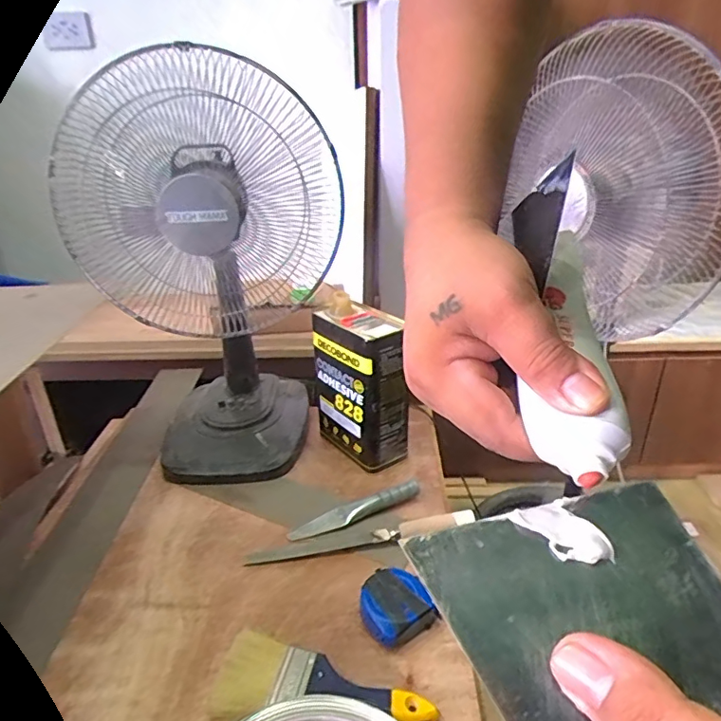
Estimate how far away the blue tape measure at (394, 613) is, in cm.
61.1
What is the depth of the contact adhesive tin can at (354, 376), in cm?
87.1
